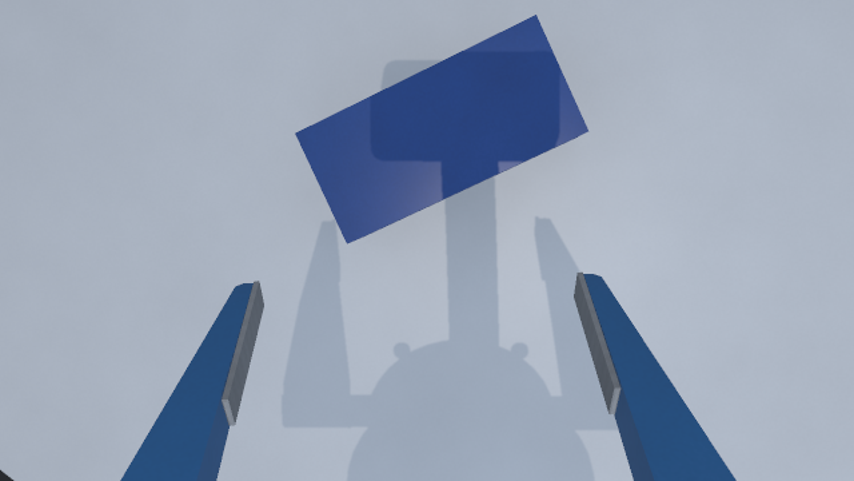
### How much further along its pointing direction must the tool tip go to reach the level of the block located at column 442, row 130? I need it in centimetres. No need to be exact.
The axial distance from the jaws to the block located at column 442, row 130 is 7 cm.

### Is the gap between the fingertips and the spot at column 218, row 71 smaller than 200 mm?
Yep

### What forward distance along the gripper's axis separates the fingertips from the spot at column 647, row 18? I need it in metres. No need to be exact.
The approach depth from the fingertips to the spot at column 647, row 18 is about 0.11 m.

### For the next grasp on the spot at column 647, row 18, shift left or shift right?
The spot at column 647, row 18 is positioned to the gripper's right.

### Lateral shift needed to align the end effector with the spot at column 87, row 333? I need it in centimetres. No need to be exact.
Laterally, the spot at column 87, row 333 lies away from the gripper tips by 11 cm to the left.

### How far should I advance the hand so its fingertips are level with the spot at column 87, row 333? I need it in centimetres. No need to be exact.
Depth-wise, along the approach, the spot at column 87, row 333 lies in front of the fingers by 7 cm.

